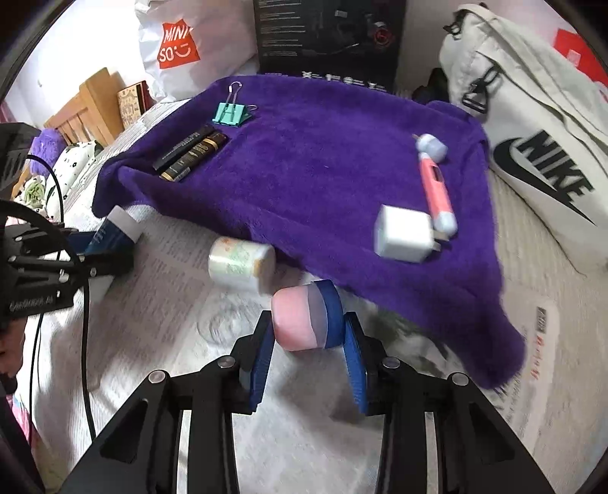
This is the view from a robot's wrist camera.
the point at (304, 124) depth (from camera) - 22.0 cm
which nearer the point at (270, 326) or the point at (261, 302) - The point at (270, 326)
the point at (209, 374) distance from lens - 6.8 cm
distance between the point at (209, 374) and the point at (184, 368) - 7.2 cm
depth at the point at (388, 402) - 6.3 cm
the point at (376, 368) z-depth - 7.4 cm
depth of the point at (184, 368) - 11.8 cm
